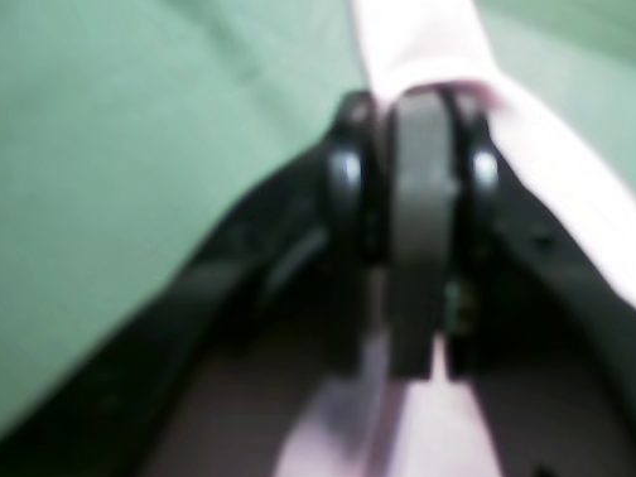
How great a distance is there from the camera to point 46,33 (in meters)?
0.345

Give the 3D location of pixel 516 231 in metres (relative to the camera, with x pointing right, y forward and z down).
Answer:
(0.025, 0.085, -0.001)

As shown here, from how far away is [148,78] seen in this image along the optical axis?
1.107 ft

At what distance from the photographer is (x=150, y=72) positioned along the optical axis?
338 millimetres

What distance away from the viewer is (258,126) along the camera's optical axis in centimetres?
33.0

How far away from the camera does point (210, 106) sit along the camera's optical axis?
0.333m

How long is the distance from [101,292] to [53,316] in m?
0.020

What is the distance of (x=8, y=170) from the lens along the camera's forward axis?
32.0cm

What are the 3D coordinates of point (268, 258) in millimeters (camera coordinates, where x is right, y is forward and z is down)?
(-6, 83, 2)

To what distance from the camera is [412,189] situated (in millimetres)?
95

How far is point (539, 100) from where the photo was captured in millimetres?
340

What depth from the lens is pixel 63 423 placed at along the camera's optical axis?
0.200ft

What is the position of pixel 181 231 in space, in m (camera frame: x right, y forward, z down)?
(-0.059, 0.311, -0.004)
